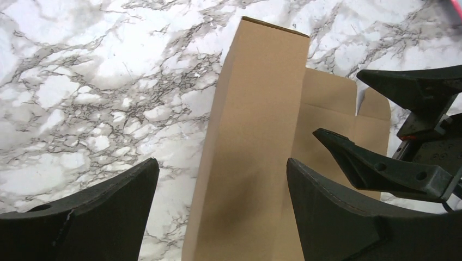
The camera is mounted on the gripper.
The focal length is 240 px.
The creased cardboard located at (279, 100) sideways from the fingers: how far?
right: 44 mm
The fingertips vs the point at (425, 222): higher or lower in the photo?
higher
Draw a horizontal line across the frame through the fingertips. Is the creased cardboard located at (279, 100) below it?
no
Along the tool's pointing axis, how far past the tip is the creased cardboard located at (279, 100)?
roughly 58 mm
